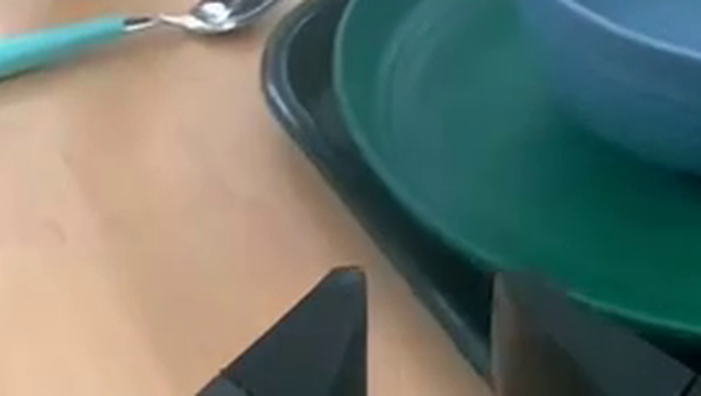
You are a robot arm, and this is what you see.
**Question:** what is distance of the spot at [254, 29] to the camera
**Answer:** 38.1cm

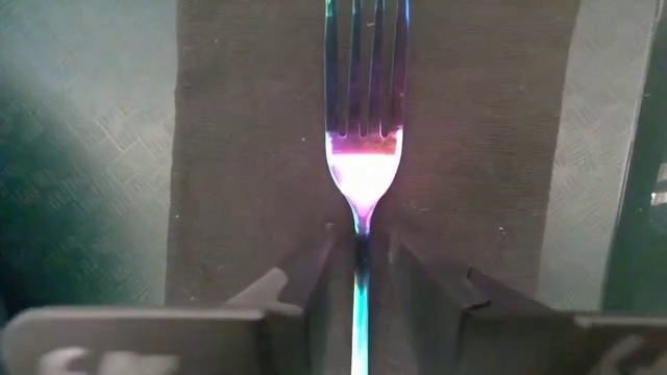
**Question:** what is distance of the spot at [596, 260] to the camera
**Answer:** 9.9cm

